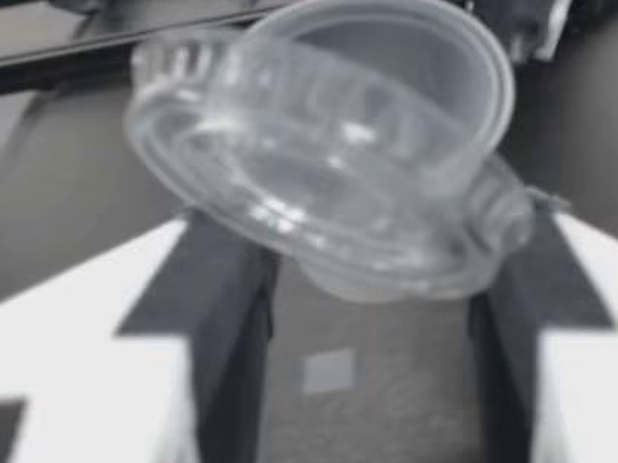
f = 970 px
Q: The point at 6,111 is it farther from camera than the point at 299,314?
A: yep
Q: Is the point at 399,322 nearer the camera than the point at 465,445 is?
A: nope
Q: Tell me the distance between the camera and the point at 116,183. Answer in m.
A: That's 0.559 m.
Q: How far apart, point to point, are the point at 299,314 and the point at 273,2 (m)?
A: approx 0.386 m
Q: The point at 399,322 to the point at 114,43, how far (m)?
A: Best guess: 0.390 m.
